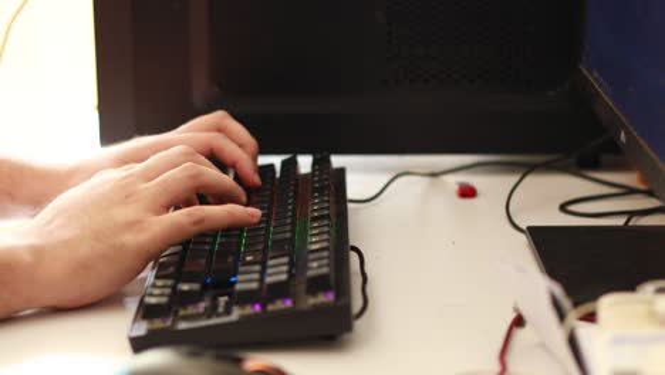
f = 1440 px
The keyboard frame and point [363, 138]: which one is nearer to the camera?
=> the keyboard frame
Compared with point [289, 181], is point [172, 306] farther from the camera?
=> nope
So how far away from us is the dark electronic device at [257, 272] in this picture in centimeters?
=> 100.1cm
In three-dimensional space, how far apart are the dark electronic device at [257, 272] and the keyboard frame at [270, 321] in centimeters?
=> 6.5cm
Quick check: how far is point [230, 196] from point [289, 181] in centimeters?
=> 8.0cm
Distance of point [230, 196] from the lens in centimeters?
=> 113.4cm
